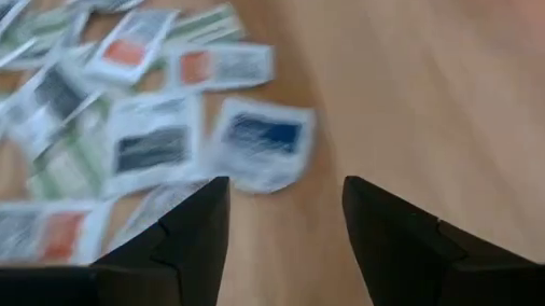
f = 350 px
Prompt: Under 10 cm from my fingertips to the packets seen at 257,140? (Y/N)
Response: Y.

